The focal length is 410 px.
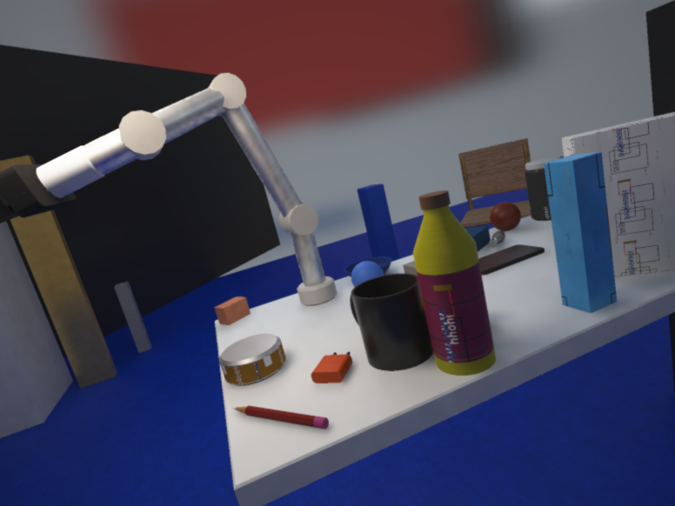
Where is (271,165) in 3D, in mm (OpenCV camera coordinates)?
(-114, -152, 702)

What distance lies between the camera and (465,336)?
1.352 ft

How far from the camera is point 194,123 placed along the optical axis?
0.606 meters

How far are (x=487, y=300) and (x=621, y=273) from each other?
7.10 inches

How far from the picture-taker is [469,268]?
401 mm

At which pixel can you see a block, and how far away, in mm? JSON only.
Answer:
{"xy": [232, 310], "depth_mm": 773}

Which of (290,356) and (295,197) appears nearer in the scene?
(290,356)

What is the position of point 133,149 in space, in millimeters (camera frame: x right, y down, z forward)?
(-264, -134, 522)

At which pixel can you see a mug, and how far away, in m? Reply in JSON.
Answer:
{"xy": [392, 322], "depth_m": 0.451}

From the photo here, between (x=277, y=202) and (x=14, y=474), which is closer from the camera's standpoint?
(x=277, y=202)

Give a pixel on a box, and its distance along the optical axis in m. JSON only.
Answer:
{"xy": [581, 231], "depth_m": 0.463}

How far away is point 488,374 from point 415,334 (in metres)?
0.085

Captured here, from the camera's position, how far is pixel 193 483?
4.806 ft

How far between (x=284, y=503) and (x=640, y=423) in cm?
112.8

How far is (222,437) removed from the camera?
1.698m

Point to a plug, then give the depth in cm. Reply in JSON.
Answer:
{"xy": [331, 369], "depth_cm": 47.4}

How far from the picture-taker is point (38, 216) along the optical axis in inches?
94.20

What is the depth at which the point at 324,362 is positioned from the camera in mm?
495

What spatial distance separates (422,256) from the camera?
0.409 m

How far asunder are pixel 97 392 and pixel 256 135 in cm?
245.3

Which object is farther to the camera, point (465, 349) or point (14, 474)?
point (14, 474)
